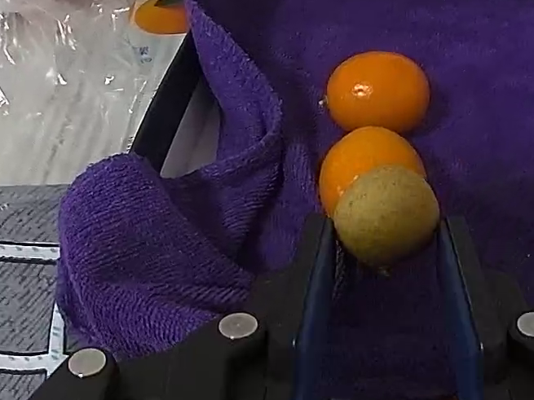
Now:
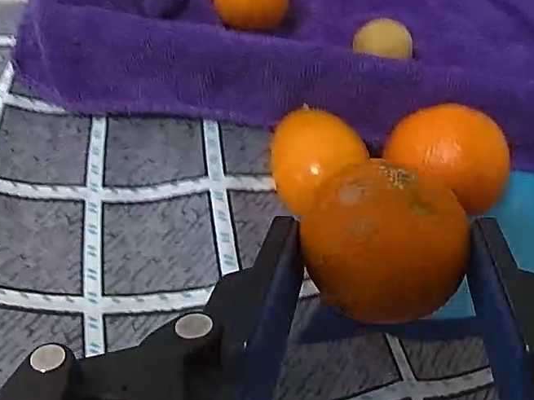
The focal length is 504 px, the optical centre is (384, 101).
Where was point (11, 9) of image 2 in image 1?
[47, 202]
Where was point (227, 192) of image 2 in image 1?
out of view
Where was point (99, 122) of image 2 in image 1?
hidden
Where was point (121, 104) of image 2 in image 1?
hidden
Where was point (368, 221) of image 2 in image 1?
out of view
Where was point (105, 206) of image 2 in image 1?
out of view
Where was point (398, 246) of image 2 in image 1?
out of view
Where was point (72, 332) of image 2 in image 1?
out of view
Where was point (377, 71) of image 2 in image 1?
out of view
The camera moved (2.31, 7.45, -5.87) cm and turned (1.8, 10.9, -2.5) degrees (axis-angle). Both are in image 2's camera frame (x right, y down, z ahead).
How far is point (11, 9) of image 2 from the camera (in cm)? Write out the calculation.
Same point in image 1: (47, 202)
Lens distortion: too large to triangulate
Depth by eye ≈ 17.9 cm
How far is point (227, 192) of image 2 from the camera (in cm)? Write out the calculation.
Same point in image 1: out of view, so can't triangulate
Depth by eye ≈ 15.4 cm
